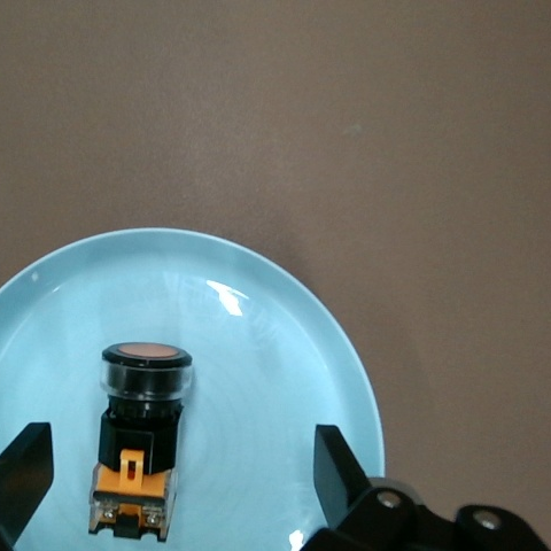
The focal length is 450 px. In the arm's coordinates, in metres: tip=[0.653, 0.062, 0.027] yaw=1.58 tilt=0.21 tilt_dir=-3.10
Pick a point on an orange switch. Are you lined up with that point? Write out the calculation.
Orange switch: at (140, 436)
Spot straight below the gripper: (188, 431)
Error right in the picture ≈ -0.015 m
Error up in the picture ≈ 0.006 m
Picture right, in the arm's axes = (cos(yaw), sin(yaw)) = (cos(1.58), sin(1.58)) = (-0.009, 1.000)
Picture up, in the arm's axes = (-sin(yaw), cos(yaw)) = (-1.000, -0.009)
Move = error right * picture right + error up * picture up = -0.015 * (-0.009, 1.000) + 0.006 * (-1.000, -0.009) = (-0.006, -0.015) m
Target = tip + move = (0.653, 0.062) + (-0.006, -0.015) = (0.647, 0.047) m
Distance to move = sqrt((-0.006)^2 + (-0.015)^2) = 0.016 m
Lined up (within 0.02 m)? 0.016 < 0.02, so yes
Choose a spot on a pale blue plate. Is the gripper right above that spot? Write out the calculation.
Pale blue plate: at (48, 346)
Spot straight below the gripper: (188, 431)
Error right in the picture ≈ -0.062 m
Error up in the picture ≈ 0.039 m
Picture right, in the arm's axes = (cos(yaw), sin(yaw)) = (cos(1.58), sin(1.58)) = (-0.009, 1.000)
Picture up, in the arm's axes = (-sin(yaw), cos(yaw)) = (-1.000, -0.009)
Move = error right * picture right + error up * picture up = -0.062 * (-0.009, 1.000) + 0.039 * (-1.000, -0.009) = (-0.038, -0.062) m
Target = tip + move = (0.653, 0.062) + (-0.038, -0.062) = (0.615, 0.000) m
Distance to move = sqrt((-0.038)^2 + (-0.062)^2) = 0.073 m
Lined up (within 0.02 m)? 0.073 >= 0.02, so no
